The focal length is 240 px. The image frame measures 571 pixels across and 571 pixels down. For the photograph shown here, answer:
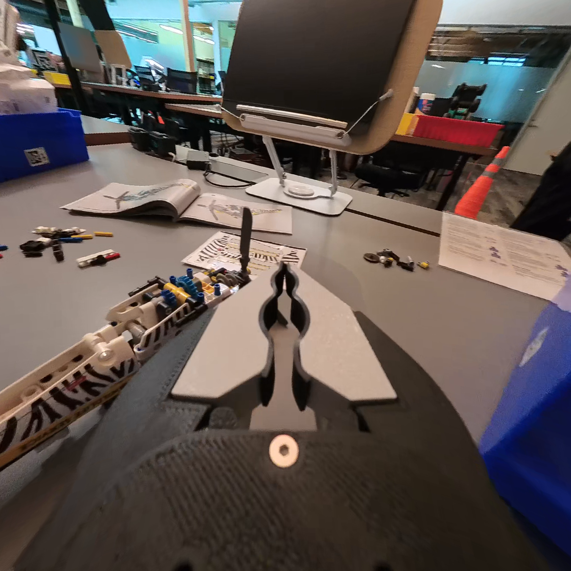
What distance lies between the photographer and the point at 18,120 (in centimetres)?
44.0

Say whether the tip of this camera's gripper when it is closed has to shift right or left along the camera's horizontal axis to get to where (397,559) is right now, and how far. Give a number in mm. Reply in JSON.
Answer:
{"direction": "right", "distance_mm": 18}

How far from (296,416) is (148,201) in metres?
0.376

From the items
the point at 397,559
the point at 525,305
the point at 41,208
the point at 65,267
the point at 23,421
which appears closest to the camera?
the point at 397,559

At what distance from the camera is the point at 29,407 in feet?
0.379

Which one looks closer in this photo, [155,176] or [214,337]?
[214,337]

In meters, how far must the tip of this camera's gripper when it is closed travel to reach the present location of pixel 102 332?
0.121

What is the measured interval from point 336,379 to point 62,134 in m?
0.770

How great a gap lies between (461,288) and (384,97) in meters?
0.302

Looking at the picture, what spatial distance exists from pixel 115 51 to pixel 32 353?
3.099 m

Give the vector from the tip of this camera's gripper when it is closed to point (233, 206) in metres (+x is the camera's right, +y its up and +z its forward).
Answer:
(-0.099, 0.137, 0.308)

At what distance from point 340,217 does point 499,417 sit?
396 millimetres

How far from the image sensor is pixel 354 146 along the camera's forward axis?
395 mm

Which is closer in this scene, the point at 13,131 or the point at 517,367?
the point at 517,367

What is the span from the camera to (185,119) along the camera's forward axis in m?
2.164

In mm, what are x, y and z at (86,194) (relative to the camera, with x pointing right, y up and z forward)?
(-368, 168, 444)

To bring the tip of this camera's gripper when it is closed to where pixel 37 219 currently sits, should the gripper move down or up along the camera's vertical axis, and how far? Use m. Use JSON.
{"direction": "up", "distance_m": 0.083}

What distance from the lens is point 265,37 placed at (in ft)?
1.368

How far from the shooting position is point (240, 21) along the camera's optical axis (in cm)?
42.9

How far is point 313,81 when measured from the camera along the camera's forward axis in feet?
1.292

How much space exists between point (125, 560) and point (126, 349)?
12.9cm

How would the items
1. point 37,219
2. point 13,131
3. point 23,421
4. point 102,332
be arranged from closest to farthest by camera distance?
point 23,421 → point 102,332 → point 37,219 → point 13,131

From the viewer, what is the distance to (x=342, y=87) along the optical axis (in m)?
0.378

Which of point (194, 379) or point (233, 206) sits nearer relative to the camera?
point (194, 379)

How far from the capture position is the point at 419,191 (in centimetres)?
343.4

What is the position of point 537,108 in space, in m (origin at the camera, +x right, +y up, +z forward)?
(5.230, 3.685, 4.977)

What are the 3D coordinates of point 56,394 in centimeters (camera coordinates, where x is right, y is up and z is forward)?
(-11.7, -5.6, 12.2)
